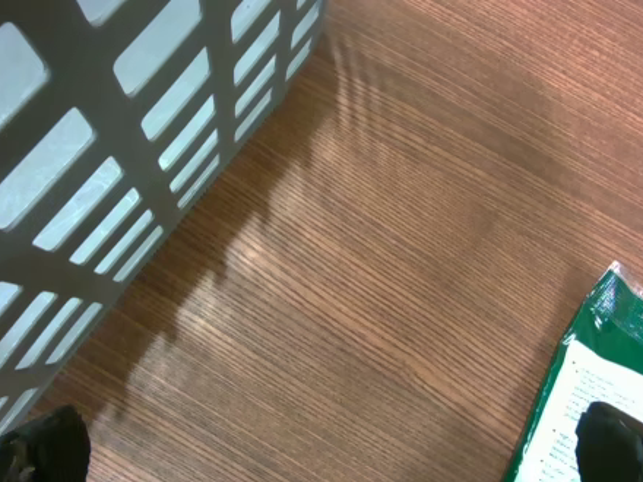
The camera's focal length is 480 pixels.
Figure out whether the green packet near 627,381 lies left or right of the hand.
right
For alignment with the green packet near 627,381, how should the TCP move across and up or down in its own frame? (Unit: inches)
6 right, 3 down
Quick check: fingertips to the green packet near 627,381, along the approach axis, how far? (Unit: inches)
4
